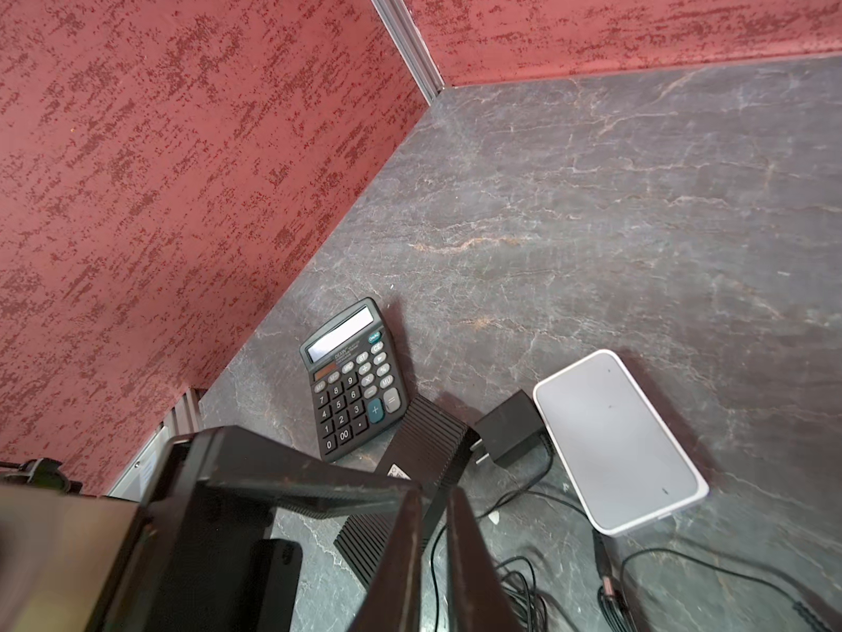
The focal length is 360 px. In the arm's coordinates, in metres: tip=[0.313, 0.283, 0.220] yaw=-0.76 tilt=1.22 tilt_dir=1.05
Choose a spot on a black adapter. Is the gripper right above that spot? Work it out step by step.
Black adapter: pixel (510, 428)
Where the gripper would land: (595, 568)
Offset right in the image: about -0.034 m
Offset up in the image: about 0.085 m
Image right, in the arm's axes = (cos(yaw), sin(yaw)) = (cos(-0.76), sin(-0.76)) = (0.725, -0.689)
Image up, in the arm's axes = (-sin(yaw), cos(yaw)) = (0.689, 0.725)
Move = offset right * image right + offset up * image up = -0.034 * (0.725, -0.689) + 0.085 * (0.689, 0.725) = (0.034, 0.085) m
Target = tip + move = (0.313, 0.283) + (0.034, 0.085) = (0.347, 0.368) m
Length of the move = sqrt(0.034^2 + 0.085^2) = 0.092 m
Lined up (within 0.02 m)? 0.092 >= 0.02, so no
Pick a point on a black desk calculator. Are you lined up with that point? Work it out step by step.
Black desk calculator: pixel (348, 354)
Where the gripper would land: (595, 568)
Offset right in the image: about -0.213 m
Offset up in the image: about 0.204 m
Image right, in the arm's axes = (cos(yaw), sin(yaw)) = (cos(-0.76), sin(-0.76)) = (0.725, -0.689)
Image up, in the arm's axes = (-sin(yaw), cos(yaw)) = (0.689, 0.725)
Move = offset right * image right + offset up * image up = -0.213 * (0.725, -0.689) + 0.204 * (0.689, 0.725) = (-0.014, 0.295) m
Target = tip + move = (0.313, 0.283) + (-0.014, 0.295) = (0.299, 0.578) m
Length of the move = sqrt((-0.014)^2 + 0.295^2) = 0.295 m
Lined up (within 0.02 m)? 0.295 >= 0.02, so no
